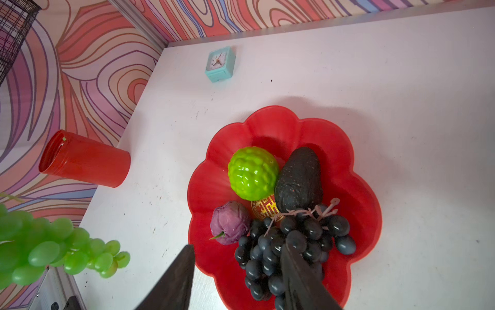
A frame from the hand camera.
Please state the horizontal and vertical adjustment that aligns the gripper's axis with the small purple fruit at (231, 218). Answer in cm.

It's 1 cm left and 10 cm down in the gripper's frame.

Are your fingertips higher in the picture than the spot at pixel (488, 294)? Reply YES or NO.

YES.

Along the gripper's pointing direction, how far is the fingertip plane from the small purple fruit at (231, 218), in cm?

Still 12 cm.

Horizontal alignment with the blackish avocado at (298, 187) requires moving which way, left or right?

The blackish avocado at (298, 187)? right.

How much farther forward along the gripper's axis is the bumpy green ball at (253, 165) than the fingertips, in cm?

The bumpy green ball at (253, 165): 14 cm.

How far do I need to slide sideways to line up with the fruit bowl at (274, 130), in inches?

2 in right, approximately.

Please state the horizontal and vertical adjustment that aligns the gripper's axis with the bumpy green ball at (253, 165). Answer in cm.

In gripper coordinates, pointing the fingers straight at the bumpy green ball at (253, 165) calls for a shift of 2 cm right and 3 cm down.

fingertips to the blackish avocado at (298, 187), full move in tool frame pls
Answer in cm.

The hand-frame displacement from the fingertips to the blackish avocado at (298, 187) is 7 cm right, 4 cm down and 11 cm forward.

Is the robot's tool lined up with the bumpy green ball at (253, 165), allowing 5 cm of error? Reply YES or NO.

YES

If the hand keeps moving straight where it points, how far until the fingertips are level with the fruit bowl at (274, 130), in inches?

Looks like 8 in.

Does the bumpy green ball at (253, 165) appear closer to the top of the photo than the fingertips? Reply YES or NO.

YES.

